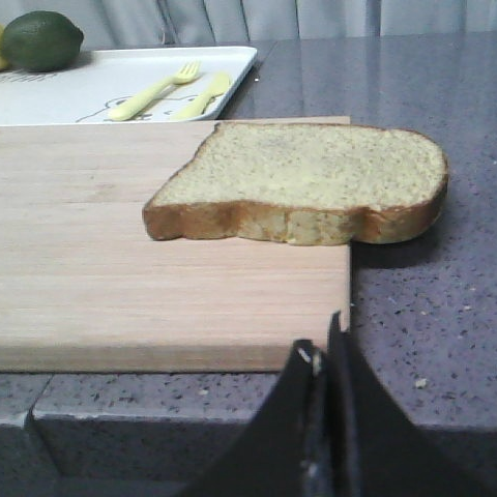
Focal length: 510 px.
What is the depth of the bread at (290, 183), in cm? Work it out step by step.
True size ≈ 14.3 cm
Edge pixels: (166, 182), (447, 185)
Apparent size = sqrt((447 - 166)^2 + (185 - 182)^2) = 281 px
Depth = focal length * true size / apparent size = 510 * 14.3 / 281 = 26.0 cm
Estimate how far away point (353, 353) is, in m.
0.103
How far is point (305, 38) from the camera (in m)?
0.710
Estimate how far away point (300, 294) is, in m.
0.208
